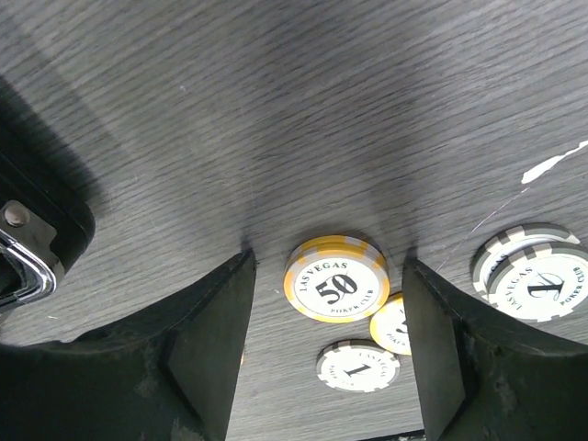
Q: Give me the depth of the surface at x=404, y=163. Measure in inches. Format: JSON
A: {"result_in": 4.8}
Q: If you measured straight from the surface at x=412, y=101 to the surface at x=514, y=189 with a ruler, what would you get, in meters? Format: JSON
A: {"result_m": 0.046}
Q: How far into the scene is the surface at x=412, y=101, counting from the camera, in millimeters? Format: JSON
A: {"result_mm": 109}
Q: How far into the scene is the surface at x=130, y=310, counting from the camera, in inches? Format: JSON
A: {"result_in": 7.1}
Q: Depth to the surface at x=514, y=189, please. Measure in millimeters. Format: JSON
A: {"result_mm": 122}
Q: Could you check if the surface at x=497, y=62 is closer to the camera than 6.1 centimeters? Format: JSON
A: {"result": false}
